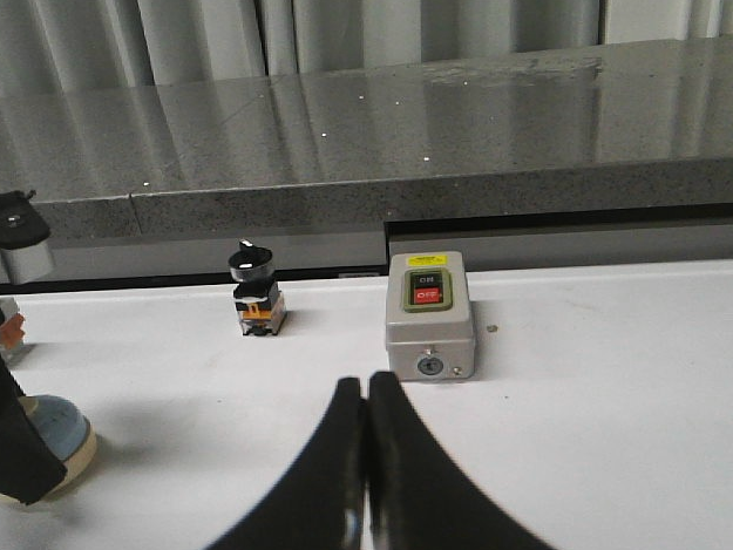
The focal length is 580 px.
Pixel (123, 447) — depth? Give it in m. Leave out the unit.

0.373

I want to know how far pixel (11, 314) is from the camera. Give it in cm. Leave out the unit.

46.2

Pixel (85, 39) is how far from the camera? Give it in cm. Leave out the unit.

108.1

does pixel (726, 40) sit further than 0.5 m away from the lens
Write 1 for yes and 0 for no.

1

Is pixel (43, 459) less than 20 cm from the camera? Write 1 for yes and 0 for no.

0

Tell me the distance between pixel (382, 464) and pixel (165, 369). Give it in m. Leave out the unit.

0.394

